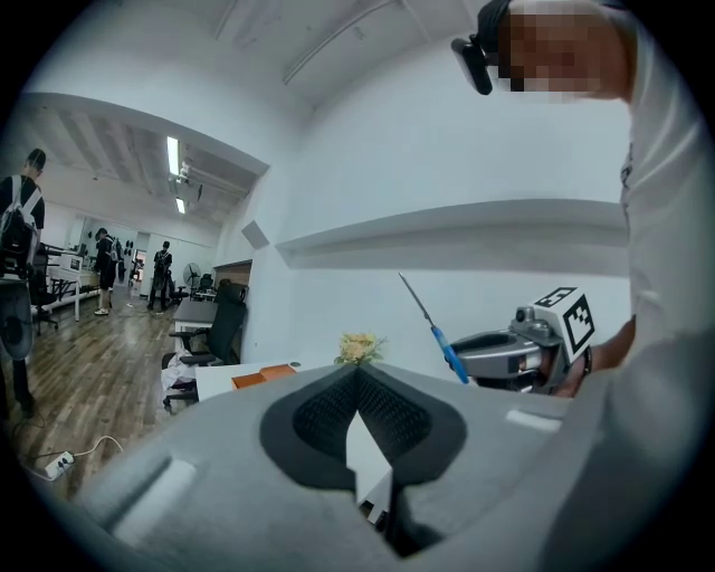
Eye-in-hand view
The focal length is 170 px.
- farther object (the point at (264, 188) | the point at (333, 344)): The point at (264, 188)
- the point at (440, 182) z distance from camera: 44.8 cm
- the point at (479, 187) distance to camera: 37.4 cm
- larger camera distance the point at (502, 379) or the point at (375, 235): The point at (375, 235)
